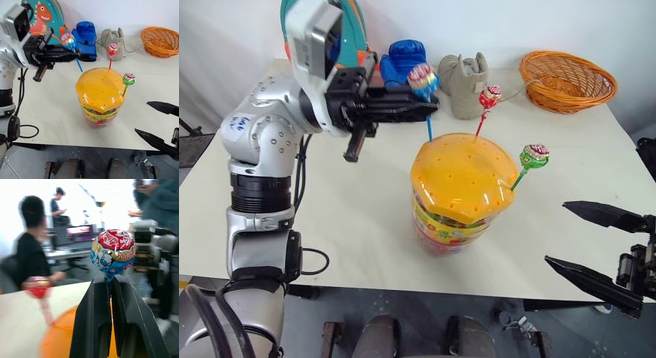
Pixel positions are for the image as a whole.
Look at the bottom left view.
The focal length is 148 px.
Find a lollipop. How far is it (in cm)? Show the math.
Pixel: (113, 251)
Edge pixels: (95, 266), (130, 235)
Size in the image = √((130 − 95)² + (266 − 235)²) = 47 px
Actual size ≈ 2.6 cm
Depth = focal length × actual size / size in the image = 148 × 2.6 / 47 = 8.2 cm
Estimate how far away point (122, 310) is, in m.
0.064
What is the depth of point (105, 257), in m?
0.077
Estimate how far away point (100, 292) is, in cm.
7.5
